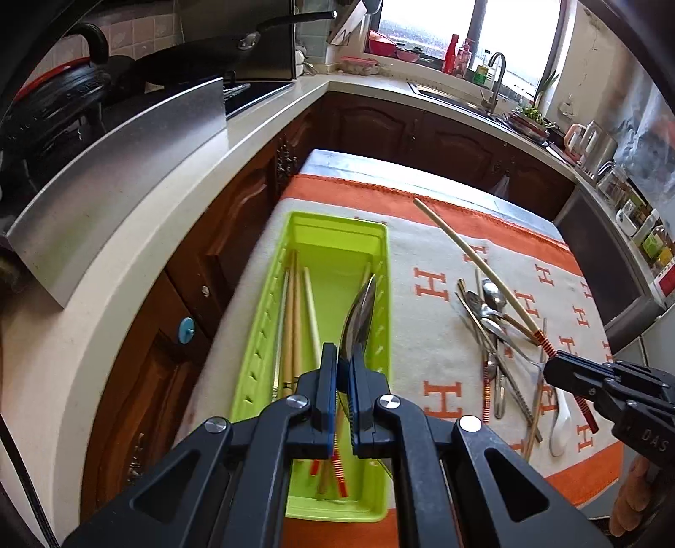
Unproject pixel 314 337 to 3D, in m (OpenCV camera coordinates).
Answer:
(-0.021, 0.050, 0.246)

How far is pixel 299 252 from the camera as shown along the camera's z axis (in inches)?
12.41

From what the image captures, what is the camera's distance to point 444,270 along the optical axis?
0.332 m

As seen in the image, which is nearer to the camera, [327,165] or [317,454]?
[317,454]

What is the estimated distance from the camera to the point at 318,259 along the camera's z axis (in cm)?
31.3

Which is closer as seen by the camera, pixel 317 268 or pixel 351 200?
pixel 317 268

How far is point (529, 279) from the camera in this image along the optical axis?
0.354 m

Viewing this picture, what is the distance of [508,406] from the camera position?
224mm

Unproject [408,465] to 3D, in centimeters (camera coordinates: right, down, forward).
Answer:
(1.8, 4.5, 5.2)

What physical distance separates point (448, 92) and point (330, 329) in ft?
4.663

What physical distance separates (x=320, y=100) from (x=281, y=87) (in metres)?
0.246

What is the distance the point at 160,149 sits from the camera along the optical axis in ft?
0.688

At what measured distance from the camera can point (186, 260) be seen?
280 mm

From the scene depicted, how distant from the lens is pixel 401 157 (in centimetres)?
86.0

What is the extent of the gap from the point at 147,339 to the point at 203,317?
0.411 feet

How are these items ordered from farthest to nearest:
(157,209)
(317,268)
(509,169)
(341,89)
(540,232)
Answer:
(509,169) → (341,89) → (540,232) → (317,268) → (157,209)

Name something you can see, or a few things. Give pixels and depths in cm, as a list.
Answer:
- smooth steel spoon (359,321): 13.0 cm
- slotted green plastic tray (262,321): 22.2 cm

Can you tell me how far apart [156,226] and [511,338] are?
1.374 ft
